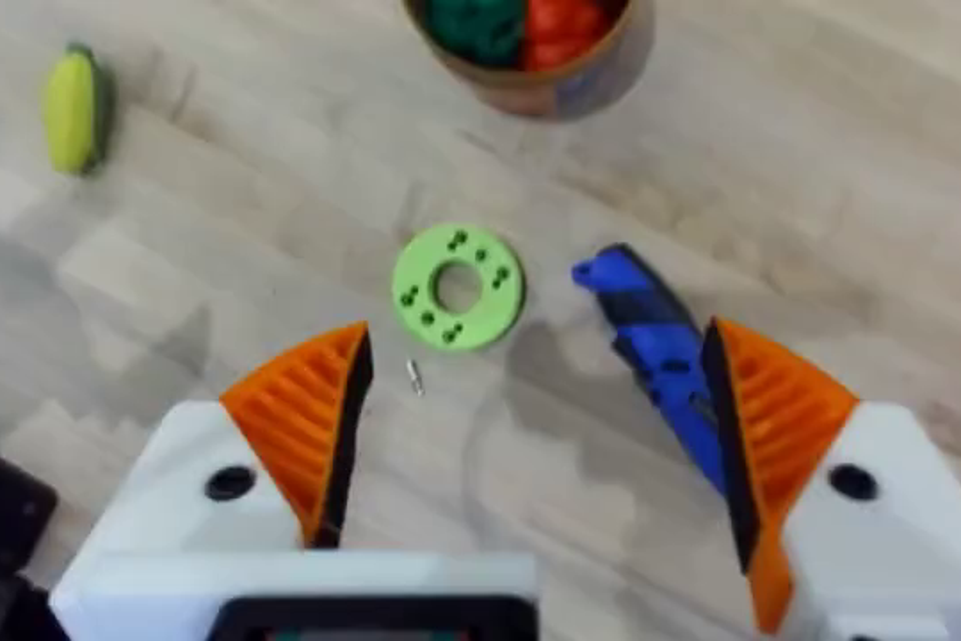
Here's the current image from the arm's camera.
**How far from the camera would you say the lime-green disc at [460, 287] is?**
460 mm.

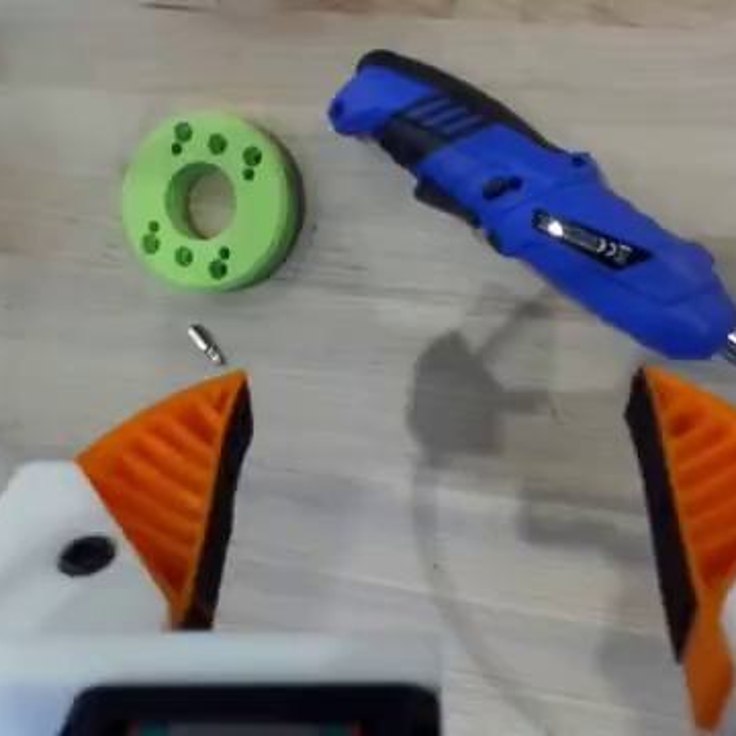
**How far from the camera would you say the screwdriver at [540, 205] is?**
312 mm.

